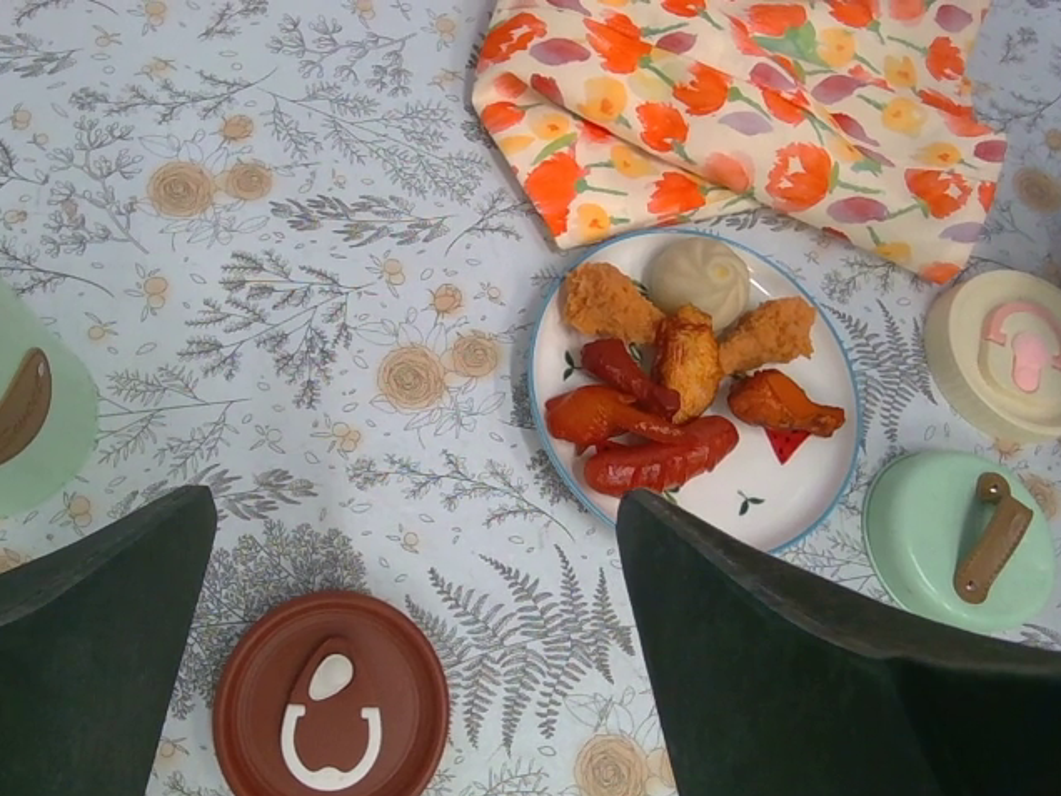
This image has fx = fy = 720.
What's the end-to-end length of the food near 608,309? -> 58 mm
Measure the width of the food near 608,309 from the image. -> 37 mm
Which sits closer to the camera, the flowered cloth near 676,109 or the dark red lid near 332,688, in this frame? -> the dark red lid
